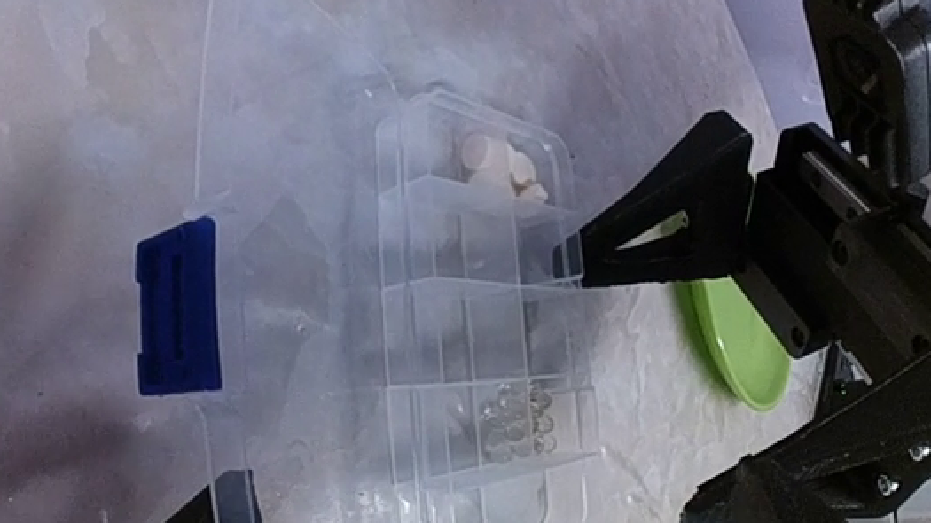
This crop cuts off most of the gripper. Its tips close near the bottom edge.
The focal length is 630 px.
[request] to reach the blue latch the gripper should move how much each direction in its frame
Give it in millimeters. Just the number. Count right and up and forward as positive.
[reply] [-46, +29, +0]
